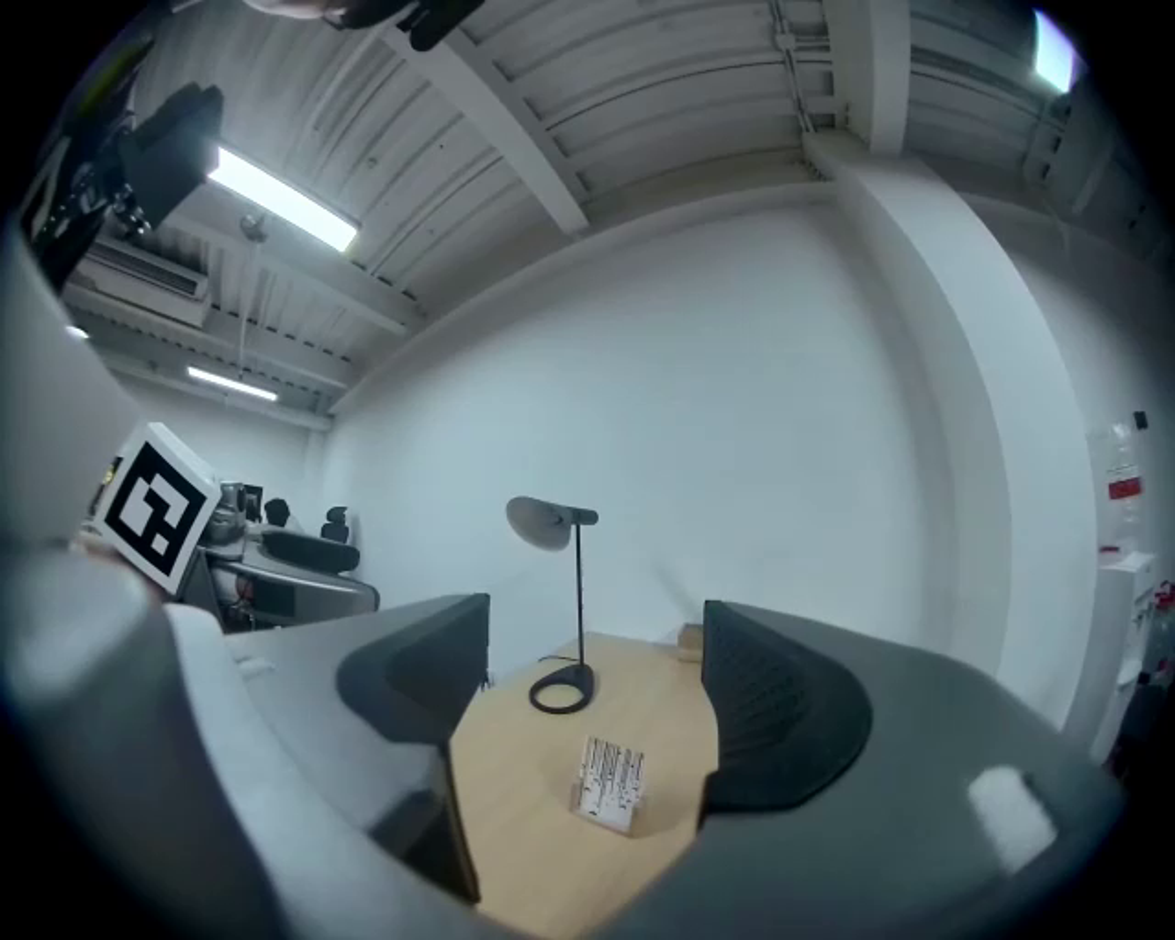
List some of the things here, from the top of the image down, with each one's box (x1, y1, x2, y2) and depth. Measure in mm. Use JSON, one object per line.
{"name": "desk lamp", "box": [507, 498, 599, 714], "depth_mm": 612}
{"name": "black office chair", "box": [319, 507, 351, 545], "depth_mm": 2243}

